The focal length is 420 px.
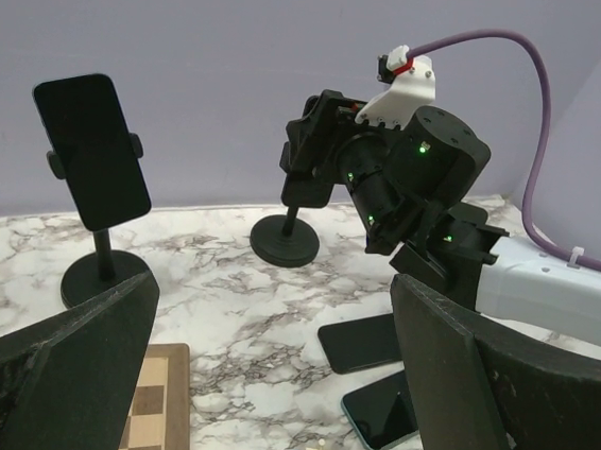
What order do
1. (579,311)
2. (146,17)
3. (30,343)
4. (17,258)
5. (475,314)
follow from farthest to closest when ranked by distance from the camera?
(17,258) > (146,17) > (579,311) > (475,314) > (30,343)

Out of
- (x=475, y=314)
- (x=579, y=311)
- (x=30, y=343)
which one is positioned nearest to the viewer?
(x=30, y=343)

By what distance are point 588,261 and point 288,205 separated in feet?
1.109

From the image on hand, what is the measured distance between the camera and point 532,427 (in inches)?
2.54

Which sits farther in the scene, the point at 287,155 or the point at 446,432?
the point at 287,155

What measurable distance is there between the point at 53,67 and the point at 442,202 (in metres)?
0.487

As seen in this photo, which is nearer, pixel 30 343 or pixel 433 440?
pixel 30 343

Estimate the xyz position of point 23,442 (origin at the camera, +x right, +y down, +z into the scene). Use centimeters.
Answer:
(-5.1, 4.0, 7.4)

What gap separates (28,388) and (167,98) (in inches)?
22.15

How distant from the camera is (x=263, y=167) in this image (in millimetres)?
709

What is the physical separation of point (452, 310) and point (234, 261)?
1.766 feet

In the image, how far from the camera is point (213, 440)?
422 mm

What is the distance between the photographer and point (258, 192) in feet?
2.435

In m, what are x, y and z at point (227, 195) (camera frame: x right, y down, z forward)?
(-0.127, -0.051, 0.724)

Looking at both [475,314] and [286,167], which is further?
[286,167]

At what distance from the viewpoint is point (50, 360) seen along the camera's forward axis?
82mm

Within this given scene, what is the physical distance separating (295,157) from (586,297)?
31.7 centimetres

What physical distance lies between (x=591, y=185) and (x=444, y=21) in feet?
1.478

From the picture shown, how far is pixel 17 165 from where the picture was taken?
22.48 inches

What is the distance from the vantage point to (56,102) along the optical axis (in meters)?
0.370

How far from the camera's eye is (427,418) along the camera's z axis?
0.367 feet

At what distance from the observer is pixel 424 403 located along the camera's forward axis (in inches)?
4.52

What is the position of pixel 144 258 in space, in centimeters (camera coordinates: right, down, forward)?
(-22.5, 4.8, 59.2)
